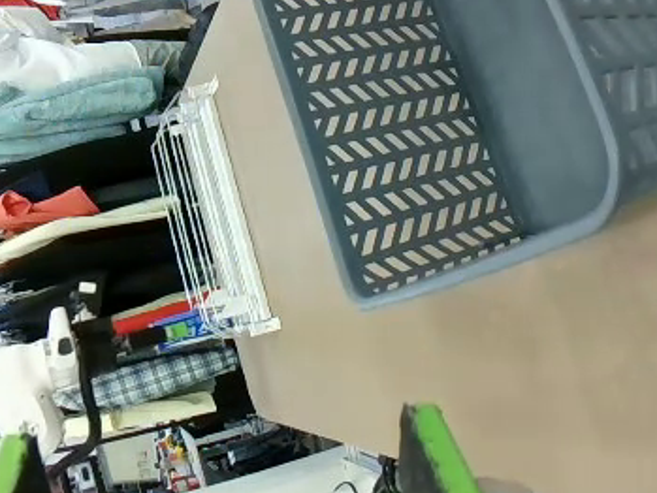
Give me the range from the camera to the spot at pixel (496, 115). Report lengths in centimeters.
43.0 centimeters.
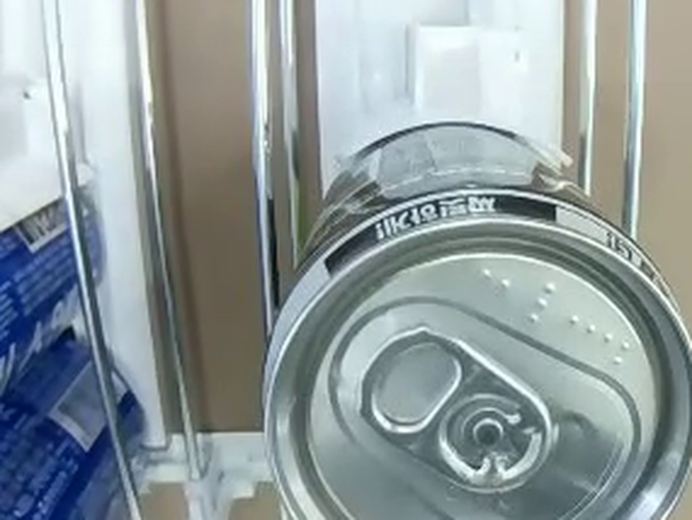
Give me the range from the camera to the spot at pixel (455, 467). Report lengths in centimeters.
10.3 centimeters.
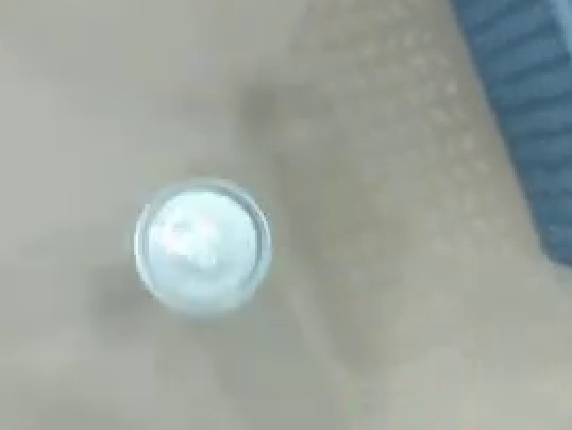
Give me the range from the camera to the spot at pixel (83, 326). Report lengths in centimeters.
42.6 centimeters.
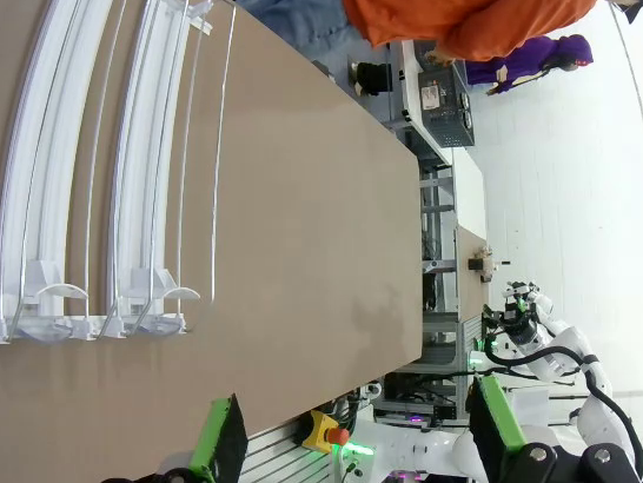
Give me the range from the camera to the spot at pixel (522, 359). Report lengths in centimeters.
101.7 centimeters.
